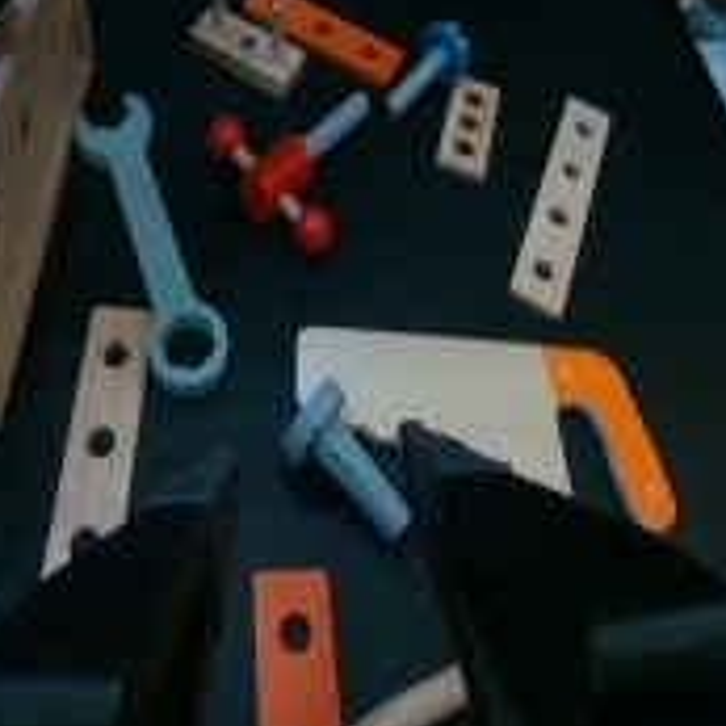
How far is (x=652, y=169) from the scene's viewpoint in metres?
0.408

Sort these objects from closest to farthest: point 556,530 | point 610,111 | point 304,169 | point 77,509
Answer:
point 556,530 → point 77,509 → point 304,169 → point 610,111

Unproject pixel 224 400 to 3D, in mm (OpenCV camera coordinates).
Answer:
(-61, 12, 284)

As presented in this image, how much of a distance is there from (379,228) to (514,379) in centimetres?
9.3

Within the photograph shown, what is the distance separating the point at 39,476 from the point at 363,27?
0.296 m

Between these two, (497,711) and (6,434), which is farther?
(6,434)

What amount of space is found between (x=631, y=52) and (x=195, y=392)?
1.176 feet

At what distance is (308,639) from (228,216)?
16.9 cm

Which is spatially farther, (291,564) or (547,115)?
(547,115)

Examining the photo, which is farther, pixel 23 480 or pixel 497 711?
pixel 23 480

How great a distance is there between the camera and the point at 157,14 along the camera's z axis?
1.318ft

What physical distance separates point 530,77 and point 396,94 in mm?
103

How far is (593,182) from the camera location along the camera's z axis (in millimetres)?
389

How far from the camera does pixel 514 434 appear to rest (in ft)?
0.973

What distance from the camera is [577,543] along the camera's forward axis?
8.9 centimetres

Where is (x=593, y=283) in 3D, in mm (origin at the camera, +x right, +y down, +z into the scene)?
(121, -31, 356)

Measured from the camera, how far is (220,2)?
384 mm

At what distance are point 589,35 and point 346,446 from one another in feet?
1.075

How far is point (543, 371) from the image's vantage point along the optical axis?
1.037 ft

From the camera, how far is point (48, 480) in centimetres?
25.3

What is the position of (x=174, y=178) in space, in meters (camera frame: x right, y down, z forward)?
(-0.100, -0.073, 0.340)

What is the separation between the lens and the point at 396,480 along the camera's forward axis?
0.923 ft

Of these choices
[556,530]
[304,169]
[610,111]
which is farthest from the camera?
[610,111]
